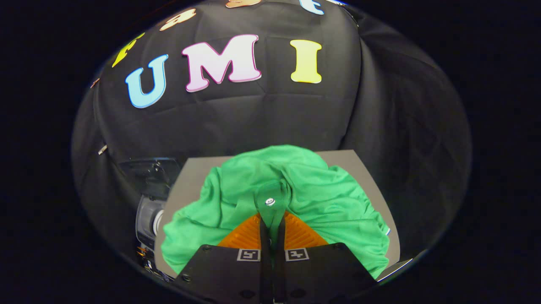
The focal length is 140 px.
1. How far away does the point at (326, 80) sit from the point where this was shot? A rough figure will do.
59 cm
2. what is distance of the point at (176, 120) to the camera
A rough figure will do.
58 cm
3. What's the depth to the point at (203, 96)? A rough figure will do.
54 cm
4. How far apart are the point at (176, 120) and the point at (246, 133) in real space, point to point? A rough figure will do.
40 cm
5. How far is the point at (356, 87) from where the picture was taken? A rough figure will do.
63 cm
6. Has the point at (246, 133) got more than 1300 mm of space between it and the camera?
No
